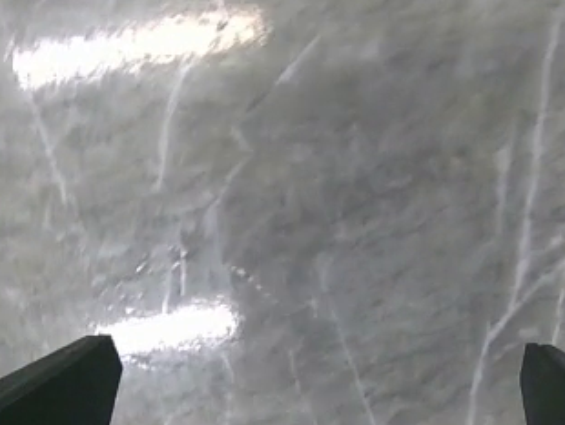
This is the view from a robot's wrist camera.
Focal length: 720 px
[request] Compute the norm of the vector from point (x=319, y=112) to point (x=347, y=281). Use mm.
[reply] 66
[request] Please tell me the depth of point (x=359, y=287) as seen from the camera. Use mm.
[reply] 281
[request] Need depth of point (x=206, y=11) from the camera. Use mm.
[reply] 262
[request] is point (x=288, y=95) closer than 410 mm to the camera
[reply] yes
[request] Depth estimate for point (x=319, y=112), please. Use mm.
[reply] 269
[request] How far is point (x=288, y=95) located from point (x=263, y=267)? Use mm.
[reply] 66
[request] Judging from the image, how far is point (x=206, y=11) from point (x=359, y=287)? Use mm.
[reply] 117
